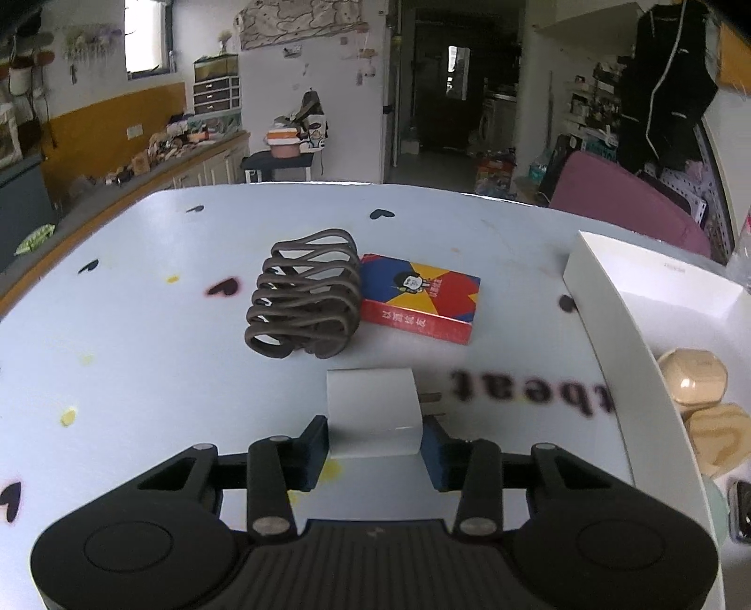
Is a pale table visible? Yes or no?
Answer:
yes
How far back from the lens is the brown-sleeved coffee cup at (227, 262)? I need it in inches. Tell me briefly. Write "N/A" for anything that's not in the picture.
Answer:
N/A
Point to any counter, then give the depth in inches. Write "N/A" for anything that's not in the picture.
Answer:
(141, 366), 7.6 inches
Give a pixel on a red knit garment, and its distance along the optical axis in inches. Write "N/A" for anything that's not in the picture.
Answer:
N/A
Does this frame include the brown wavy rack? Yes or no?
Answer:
yes
